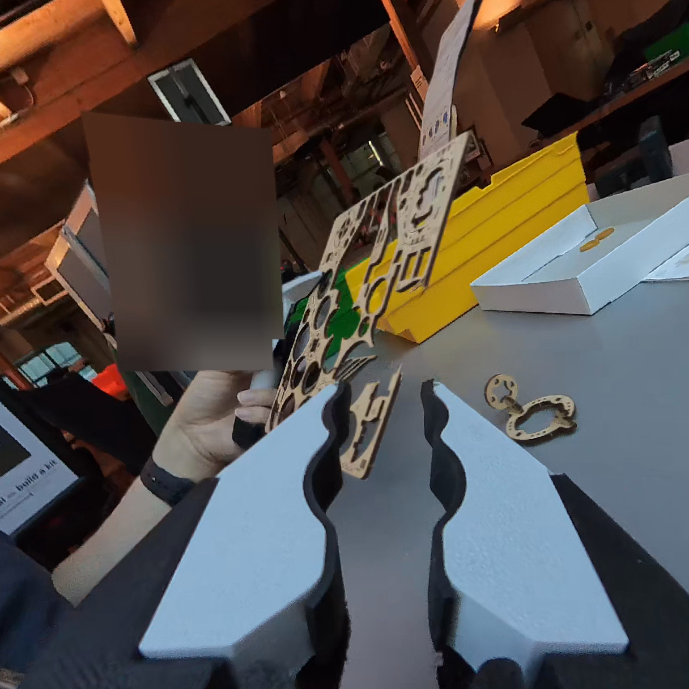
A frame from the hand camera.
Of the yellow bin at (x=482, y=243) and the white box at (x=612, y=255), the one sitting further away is the yellow bin.
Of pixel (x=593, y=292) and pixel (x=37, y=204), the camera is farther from pixel (x=37, y=204).
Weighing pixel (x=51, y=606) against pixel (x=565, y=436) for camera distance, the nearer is pixel (x=565, y=436).
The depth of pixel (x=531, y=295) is 15.8 inches.
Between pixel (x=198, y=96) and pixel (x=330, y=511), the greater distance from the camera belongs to pixel (x=198, y=96).
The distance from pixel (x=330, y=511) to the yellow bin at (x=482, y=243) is 14.3 inches.
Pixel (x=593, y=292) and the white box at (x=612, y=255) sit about 1.1 inches from each other.
